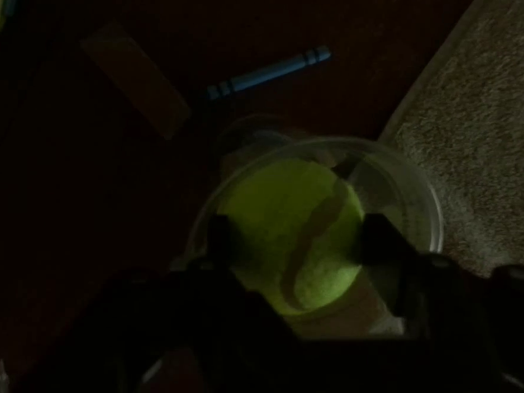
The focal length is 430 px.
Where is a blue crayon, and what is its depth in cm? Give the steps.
Location: (268, 73)
Endpoints: (206, 95), (329, 50)
Apparent size = √((329 − 206)² + (95 − 50)²) = 131 px
Real size ≈ 7.5 cm
Distance = focal length × real size / apparent size = 430 × 7.5 / 131 = 24.6 cm
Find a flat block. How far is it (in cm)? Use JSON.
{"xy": [136, 81], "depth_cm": 22.0}
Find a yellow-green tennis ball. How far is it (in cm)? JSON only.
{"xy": [294, 203], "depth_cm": 15.9}
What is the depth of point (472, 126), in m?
0.276
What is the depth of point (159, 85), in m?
0.224
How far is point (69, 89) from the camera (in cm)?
23.4
